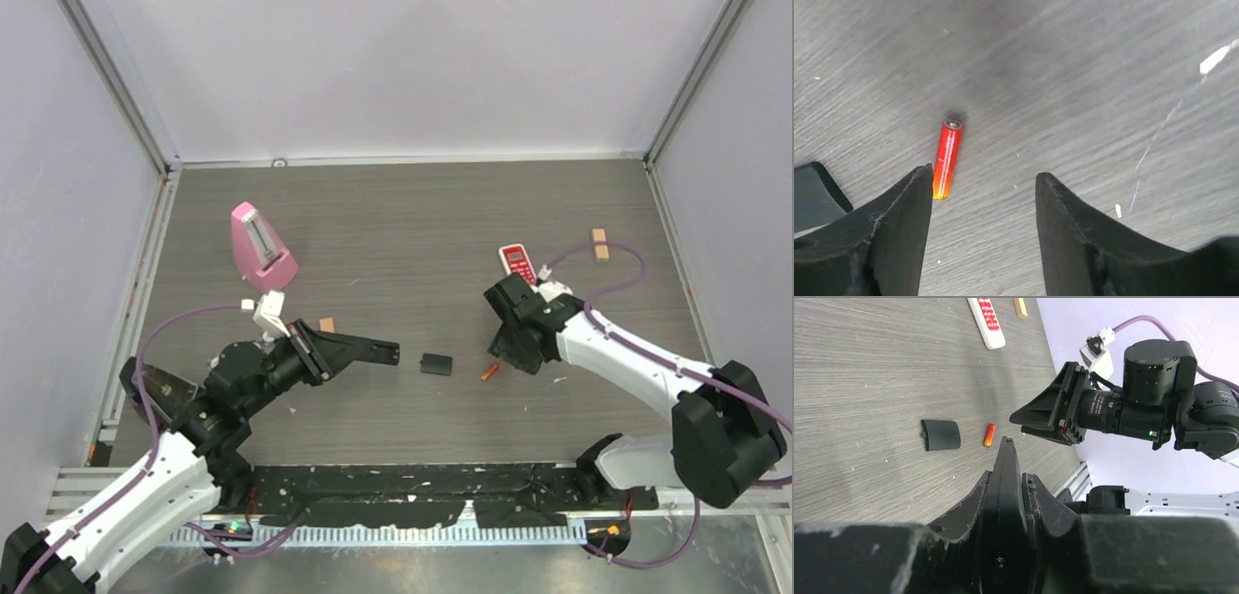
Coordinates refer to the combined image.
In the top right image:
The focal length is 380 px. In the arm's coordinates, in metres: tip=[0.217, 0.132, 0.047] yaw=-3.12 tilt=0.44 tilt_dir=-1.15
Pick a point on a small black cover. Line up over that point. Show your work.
Small black cover: pixel (797, 198)
Spot straight below the gripper: (998, 136)
Error right in the picture ≈ -0.116 m
Error up in the picture ≈ -0.048 m
Picture right, in the arm's axes = (cos(yaw), sin(yaw)) = (cos(-3.12), sin(-3.12)) = (-1.000, -0.022)
Picture up, in the arm's axes = (-sin(yaw), cos(yaw)) = (0.022, -1.000)
Move = error right × picture right + error up × picture up = -0.116 × (-1.000, -0.022) + (-0.048) × (0.022, -1.000) = (0.115, 0.051) m
Goal = tip + move = (0.217, 0.132) + (0.115, 0.051) = (0.332, 0.183) m
Distance to move = √(0.115² + 0.051²) = 0.126 m
Lined up to begin with (within 0.02 m)? 0.126 ≥ 0.02, so no
